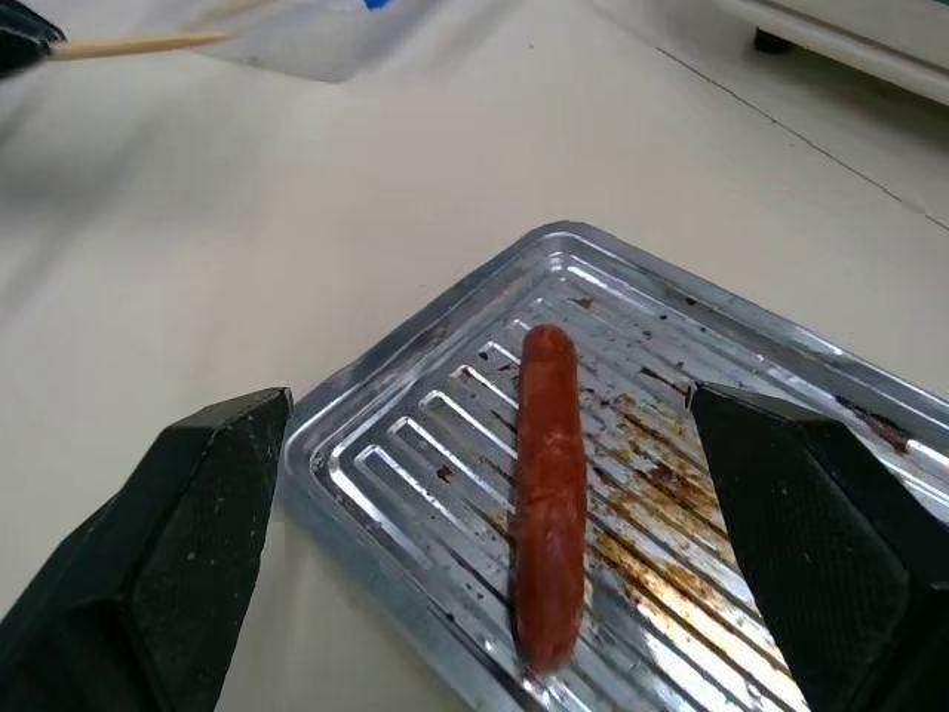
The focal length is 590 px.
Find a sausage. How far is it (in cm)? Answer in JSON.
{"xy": [544, 488], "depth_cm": 14.7}
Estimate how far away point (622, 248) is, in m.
0.203
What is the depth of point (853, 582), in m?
0.061
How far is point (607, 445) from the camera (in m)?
0.165
